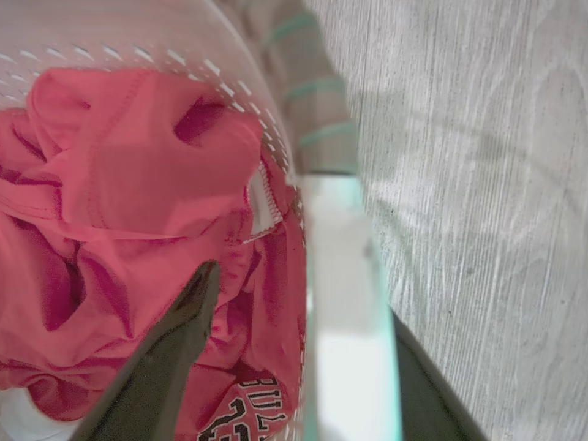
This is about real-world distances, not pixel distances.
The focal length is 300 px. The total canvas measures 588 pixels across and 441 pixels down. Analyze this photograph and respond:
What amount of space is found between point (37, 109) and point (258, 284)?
135 mm

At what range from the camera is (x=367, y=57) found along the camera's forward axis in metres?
0.186

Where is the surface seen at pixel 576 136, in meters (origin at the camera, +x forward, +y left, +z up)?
(0.176, -0.162, 0.048)

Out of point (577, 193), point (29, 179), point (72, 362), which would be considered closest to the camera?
point (29, 179)

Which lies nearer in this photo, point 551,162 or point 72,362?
point 72,362

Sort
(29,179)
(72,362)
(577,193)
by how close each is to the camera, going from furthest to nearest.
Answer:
(577,193)
(72,362)
(29,179)

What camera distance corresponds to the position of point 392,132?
188 millimetres

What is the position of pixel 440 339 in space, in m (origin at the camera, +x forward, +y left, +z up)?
(0.197, -0.093, -0.076)

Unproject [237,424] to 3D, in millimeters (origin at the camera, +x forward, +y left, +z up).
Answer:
(165, 31, -114)

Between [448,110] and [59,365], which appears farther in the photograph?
[448,110]

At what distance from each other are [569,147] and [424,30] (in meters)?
0.108

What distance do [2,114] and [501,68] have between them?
273 millimetres

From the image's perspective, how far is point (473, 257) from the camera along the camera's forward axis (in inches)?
7.47

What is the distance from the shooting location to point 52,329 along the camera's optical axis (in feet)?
0.488

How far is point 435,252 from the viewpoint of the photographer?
19.2 centimetres

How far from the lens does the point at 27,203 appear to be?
0.133 metres

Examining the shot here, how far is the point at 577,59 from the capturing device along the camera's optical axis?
0.562ft

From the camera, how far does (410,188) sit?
0.190 metres

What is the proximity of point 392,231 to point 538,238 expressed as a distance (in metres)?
0.084

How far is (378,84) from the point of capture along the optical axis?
186 mm

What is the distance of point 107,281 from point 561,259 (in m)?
0.258

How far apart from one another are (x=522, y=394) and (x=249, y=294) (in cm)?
18.6
